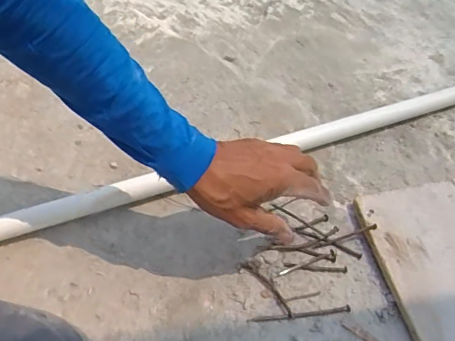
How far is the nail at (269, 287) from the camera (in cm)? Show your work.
Opposite edges: (243, 263), (292, 315)
True size ≈ 7.5 cm
Apparent size = √((292 − 243)² + (315 − 263)²) = 71 px
Focal length ≈ 480 px
Distance from the camera = focal length × true size / apparent size = 480 × 7.5 / 71 = 50.7 cm
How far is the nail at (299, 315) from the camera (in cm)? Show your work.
Opposite edges: (248, 321), (350, 308)
True size ≈ 10.5 cm
Apparent size = √((350 − 248)² + (321 − 308)²) = 103 px
Distance from the camera = focal length × true size / apparent size = 480 × 10.5 / 103 = 48.9 cm
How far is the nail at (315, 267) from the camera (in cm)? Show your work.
Opposite edges: (284, 266), (347, 269)
True size ≈ 6.9 cm
Apparent size = √((347 − 284)² + (269 − 266)²) = 63 px
Distance from the camera = focal length × true size / apparent size = 480 × 6.9 / 63 = 52.6 cm
